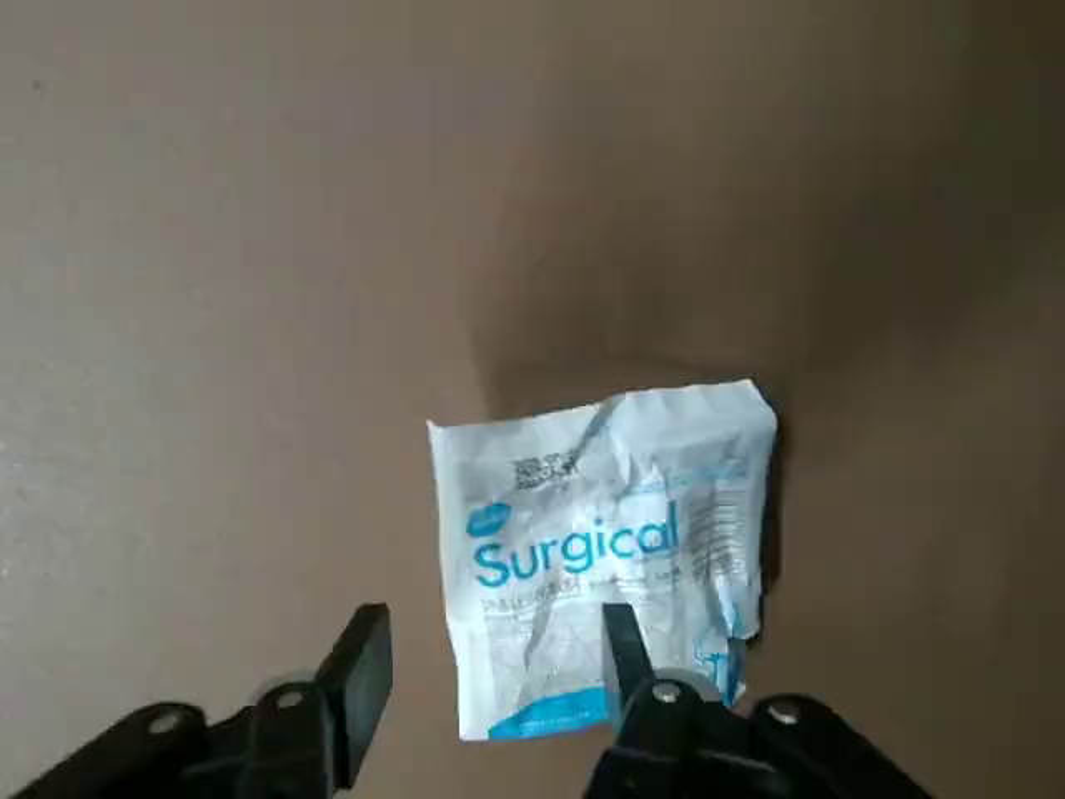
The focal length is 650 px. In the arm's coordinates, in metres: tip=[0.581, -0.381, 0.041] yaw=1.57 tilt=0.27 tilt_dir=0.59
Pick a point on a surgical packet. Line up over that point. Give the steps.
Surgical packet: at (603, 551)
Going straight down, the gripper lands at: (495, 604)
Offset right in the picture ≈ 0.028 m
Offset up in the picture ≈ 0.013 m
Picture right, in the arm's axes = (cos(yaw), sin(yaw)) = (cos(1.57), sin(1.57)) = (0.001, 1.000)
Picture up, in the arm's axes = (-sin(yaw), cos(yaw)) = (-1.000, 0.001)
Move = offset right · picture right + offset up · picture up = 0.028 · (0.001, 1.000) + 0.013 · (-1.000, 0.001) = (-0.013, 0.028) m
New position = tip + move = (0.581, -0.381) + (-0.013, 0.028) = (0.568, -0.353) m
Distance to move = √((-0.013)² + 0.028²) = 0.031 m
Lined up to begin with (within 0.02 m)? 0.031 ≥ 0.02, so no
